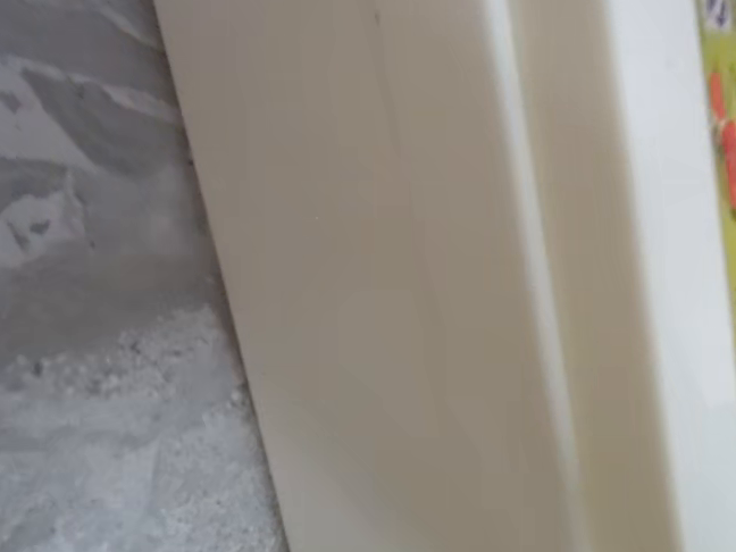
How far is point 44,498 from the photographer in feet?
0.438

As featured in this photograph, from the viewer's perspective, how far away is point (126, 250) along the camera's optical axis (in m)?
0.148

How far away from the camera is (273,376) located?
144mm

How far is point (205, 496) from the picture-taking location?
0.150 m

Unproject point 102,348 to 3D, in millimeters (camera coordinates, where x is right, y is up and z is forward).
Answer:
(-46, -13, 143)

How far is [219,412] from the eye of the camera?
0.154m

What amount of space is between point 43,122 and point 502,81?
8.8 cm

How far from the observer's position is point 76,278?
5.58 inches

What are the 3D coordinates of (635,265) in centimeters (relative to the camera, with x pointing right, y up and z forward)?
(3.0, 0.1, 8.4)

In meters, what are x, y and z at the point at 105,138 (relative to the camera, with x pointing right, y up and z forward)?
(-0.046, 0.022, 0.149)

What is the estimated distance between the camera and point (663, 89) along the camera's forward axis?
0.087m

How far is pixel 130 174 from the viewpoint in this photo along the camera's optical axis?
15.0 centimetres

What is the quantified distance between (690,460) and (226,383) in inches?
3.79

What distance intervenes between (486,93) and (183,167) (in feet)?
0.266

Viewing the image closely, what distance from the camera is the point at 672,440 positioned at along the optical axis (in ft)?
0.277

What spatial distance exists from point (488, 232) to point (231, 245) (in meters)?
0.066
